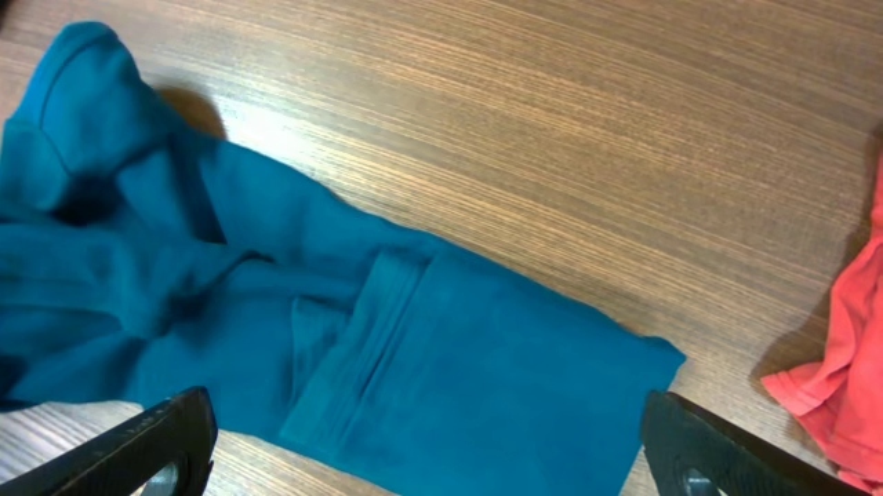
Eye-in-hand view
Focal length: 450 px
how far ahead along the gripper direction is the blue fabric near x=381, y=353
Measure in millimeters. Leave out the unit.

157

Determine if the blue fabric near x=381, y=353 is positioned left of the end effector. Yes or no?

Yes

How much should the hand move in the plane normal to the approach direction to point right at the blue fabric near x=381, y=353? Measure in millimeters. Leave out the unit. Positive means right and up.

(-36, -107)

